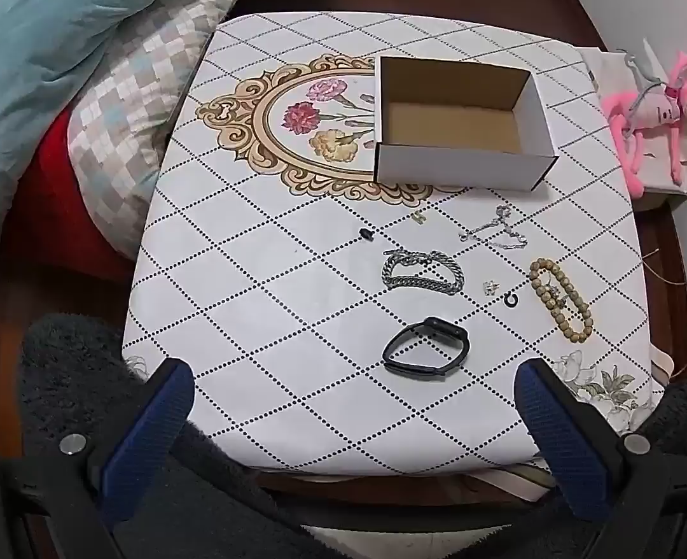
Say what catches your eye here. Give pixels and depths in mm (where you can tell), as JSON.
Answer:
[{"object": "empty white cardboard box", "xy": [460, 127], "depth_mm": 416}, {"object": "blue quilt", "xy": [30, 25]}, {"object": "wooden bead bracelet", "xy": [562, 298]}, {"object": "small ring", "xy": [511, 300]}, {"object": "silver chain bracelet", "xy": [423, 271]}, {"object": "pink plush toy", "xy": [660, 114], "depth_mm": 634}]

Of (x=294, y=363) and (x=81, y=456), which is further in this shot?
(x=294, y=363)

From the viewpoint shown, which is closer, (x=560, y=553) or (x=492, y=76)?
(x=560, y=553)

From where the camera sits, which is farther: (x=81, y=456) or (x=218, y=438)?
(x=218, y=438)

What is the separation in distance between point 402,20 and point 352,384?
1.625 ft

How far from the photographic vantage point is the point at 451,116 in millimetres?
420

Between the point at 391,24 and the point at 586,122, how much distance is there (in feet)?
1.015

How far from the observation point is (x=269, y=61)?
45.7 centimetres

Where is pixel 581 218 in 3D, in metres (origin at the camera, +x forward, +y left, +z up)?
(0.383, -0.271, 0.065)

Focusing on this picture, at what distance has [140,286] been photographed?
0.375 metres

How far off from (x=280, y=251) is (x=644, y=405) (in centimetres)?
43.3

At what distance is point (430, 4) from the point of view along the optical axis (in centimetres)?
110.6

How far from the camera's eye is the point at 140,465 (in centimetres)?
7.7

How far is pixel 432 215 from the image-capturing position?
1.277 feet

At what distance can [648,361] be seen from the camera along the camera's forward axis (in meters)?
0.331

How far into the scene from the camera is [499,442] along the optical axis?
0.325 m

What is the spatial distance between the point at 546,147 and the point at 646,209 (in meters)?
0.706

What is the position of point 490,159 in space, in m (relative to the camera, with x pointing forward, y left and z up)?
(0.341, -0.140, 0.112)
